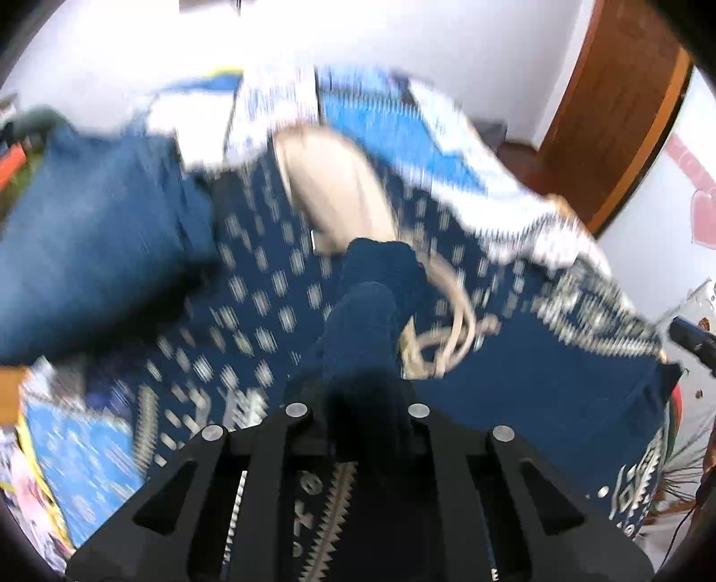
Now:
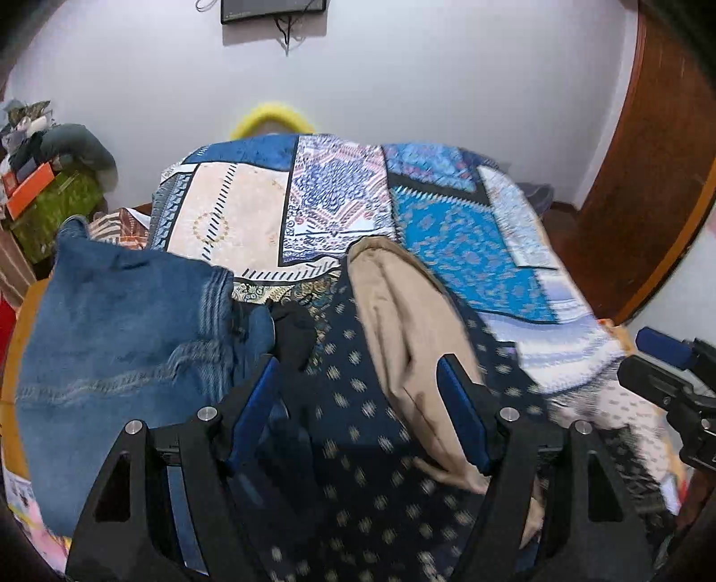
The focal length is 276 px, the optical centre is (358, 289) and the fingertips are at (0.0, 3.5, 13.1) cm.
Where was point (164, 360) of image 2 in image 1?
[116, 187]
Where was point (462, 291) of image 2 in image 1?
[380, 159]
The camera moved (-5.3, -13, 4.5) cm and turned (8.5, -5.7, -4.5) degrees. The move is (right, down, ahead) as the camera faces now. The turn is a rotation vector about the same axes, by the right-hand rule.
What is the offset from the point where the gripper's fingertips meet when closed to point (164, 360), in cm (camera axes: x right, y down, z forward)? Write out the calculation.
Match in image 1: (116, 187)
Lens distortion: too large to triangulate
Depth by eye ≈ 13.6 cm
Right of the camera ≈ -12.1 cm
Down from the camera ≈ 4.4 cm
Offset = (right, down, depth) - fingertips = (-12.1, 4.4, 13.6) - (0.0, 3.5, 13.1) = (-12.1, 0.9, 0.5) cm
Would closing now pinch that exact spot? no
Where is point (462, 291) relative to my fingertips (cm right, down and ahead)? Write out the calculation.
Match in image 1: (380, 159)
Lens distortion: too large to triangulate
Depth by eye ≈ 33.4 cm
Right of the camera ≈ 13.3 cm
Down from the camera ≈ 0.3 cm
Offset = (right, down, depth) - fingertips = (13.3, 0.3, 33.4) - (0.0, 3.5, 13.1) = (13.3, -3.2, 20.3) cm
Would closing now pinch that exact spot? no
